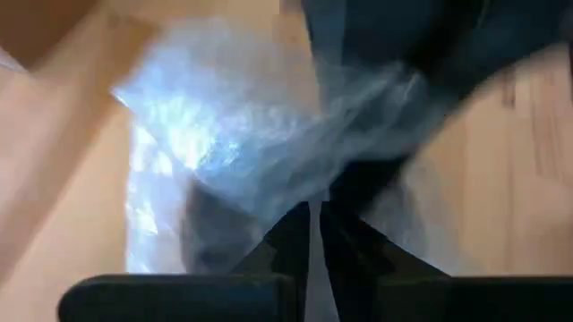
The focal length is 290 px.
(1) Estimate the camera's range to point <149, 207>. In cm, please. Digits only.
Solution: 18.4
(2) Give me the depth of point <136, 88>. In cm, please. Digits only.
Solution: 21.7
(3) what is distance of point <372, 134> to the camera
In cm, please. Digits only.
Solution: 10.8
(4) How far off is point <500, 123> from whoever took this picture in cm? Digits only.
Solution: 26.4
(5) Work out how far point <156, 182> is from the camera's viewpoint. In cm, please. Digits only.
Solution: 18.7
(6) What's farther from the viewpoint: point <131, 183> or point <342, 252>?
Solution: point <131, 183>
